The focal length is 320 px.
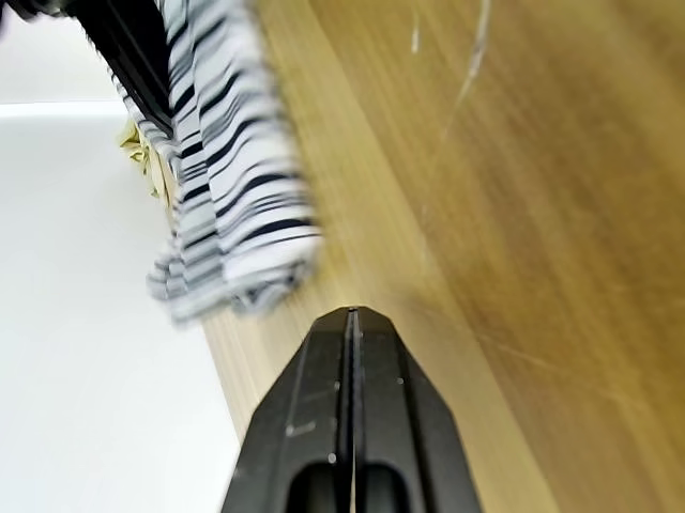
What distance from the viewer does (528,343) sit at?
7.5 centimetres

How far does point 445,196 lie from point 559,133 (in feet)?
0.085

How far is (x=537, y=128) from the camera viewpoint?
69 millimetres

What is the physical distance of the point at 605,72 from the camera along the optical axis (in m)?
0.062

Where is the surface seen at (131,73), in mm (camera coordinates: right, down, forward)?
(-107, -103, 160)

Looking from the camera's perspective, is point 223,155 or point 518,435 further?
point 223,155

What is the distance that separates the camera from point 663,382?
65 millimetres

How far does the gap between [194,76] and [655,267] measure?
182 millimetres

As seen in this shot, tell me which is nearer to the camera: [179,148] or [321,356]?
[321,356]

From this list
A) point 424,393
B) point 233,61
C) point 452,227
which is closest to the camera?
point 424,393

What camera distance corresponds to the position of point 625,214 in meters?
0.064

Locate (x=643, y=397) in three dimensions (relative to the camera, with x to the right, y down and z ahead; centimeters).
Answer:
(6.2, 2.4, 6.7)

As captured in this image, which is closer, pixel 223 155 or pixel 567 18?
pixel 567 18

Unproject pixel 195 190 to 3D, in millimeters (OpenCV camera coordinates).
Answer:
(-79, -46, 169)

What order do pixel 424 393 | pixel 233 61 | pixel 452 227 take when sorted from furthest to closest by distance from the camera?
1. pixel 233 61
2. pixel 452 227
3. pixel 424 393

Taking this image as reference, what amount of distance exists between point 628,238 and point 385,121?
65mm

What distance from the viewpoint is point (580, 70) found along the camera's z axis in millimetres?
64

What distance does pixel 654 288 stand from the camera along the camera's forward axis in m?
0.063

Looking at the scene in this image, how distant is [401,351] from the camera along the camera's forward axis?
0.067m

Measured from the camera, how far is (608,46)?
60mm

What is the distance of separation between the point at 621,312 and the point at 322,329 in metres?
0.063

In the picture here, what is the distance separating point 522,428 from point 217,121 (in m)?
0.166
